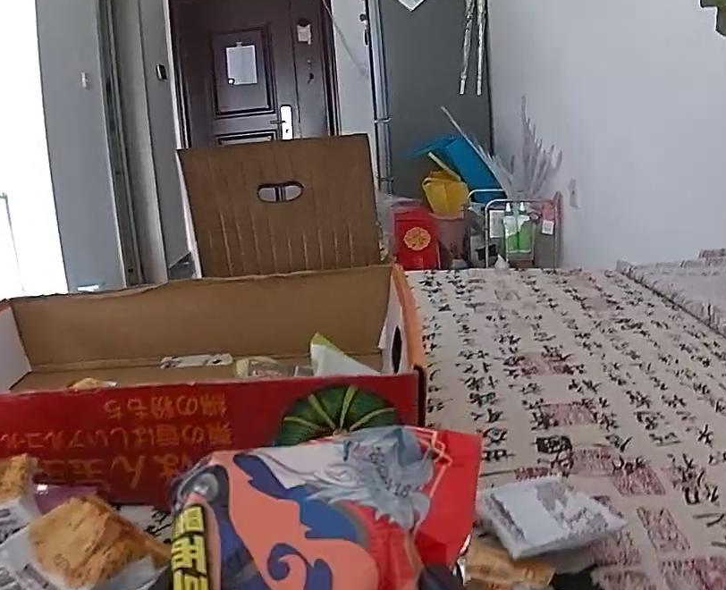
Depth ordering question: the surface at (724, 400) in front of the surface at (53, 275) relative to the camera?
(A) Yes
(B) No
A
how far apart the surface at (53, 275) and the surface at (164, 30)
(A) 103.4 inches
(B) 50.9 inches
A
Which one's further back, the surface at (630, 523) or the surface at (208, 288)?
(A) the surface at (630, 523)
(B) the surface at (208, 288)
B
